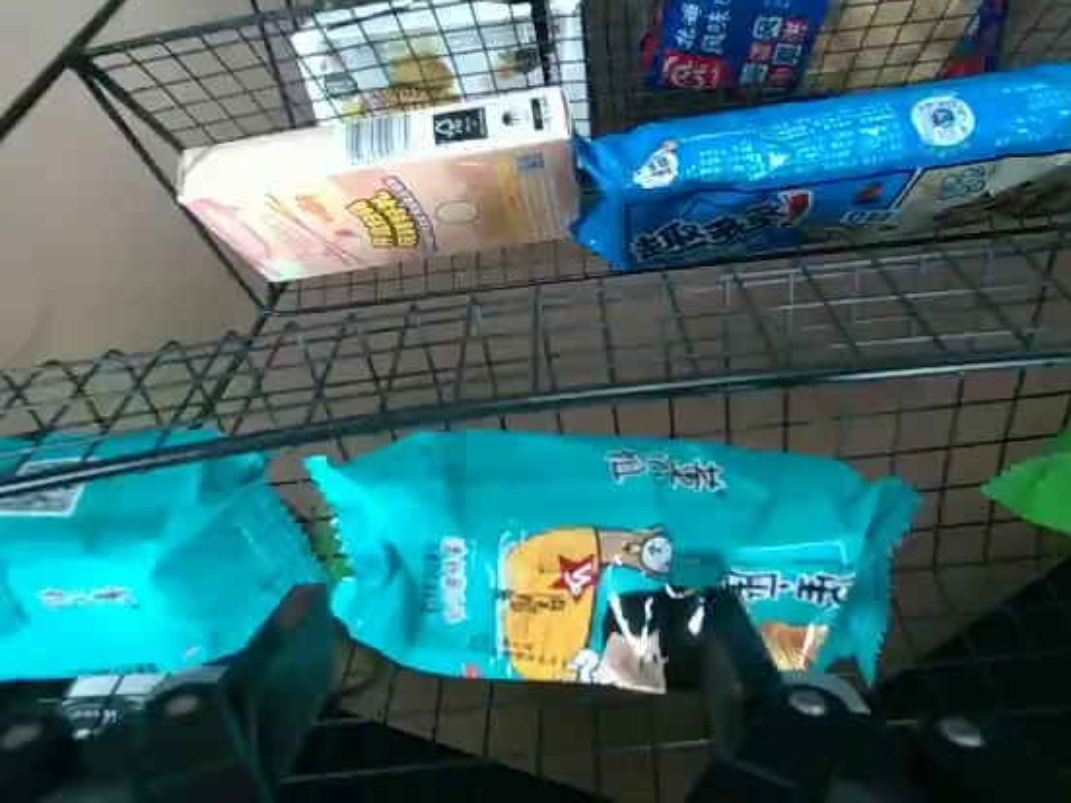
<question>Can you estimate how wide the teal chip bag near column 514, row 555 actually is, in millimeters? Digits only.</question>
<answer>49</answer>
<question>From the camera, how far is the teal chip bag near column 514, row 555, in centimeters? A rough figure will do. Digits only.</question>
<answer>14</answer>
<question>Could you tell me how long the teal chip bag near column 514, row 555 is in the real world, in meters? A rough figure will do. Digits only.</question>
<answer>0.11</answer>
